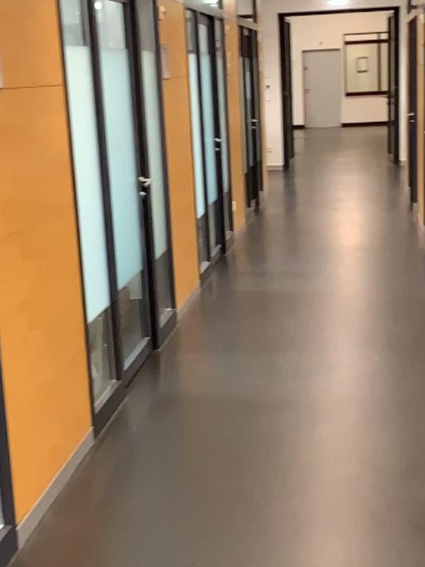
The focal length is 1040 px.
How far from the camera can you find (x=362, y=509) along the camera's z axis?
378 centimetres

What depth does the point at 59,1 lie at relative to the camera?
15.0 ft

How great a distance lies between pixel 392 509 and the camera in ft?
12.3

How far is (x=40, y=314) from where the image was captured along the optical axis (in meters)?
4.06

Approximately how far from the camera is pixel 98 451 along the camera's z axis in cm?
450

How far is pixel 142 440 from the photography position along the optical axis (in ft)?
15.1
